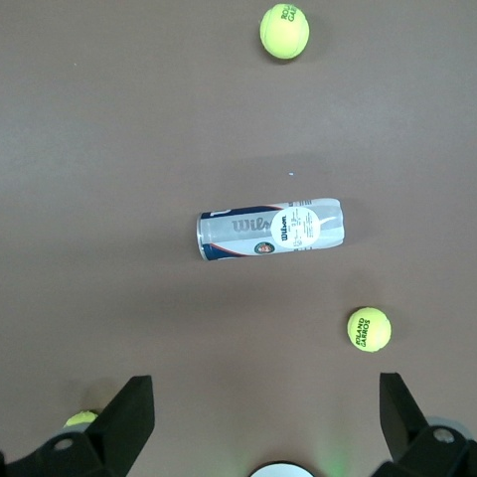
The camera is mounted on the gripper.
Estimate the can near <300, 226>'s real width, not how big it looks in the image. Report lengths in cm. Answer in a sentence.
A gripper closing on the can near <300, 226> needs an opening of about 6.9 cm.
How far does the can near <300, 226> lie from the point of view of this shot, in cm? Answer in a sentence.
Measured from the camera, the can near <300, 226> is 54.9 cm away.
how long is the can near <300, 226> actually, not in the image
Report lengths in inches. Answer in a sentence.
In the real world, the longest dimension of the can near <300, 226> is about 8.2 in.
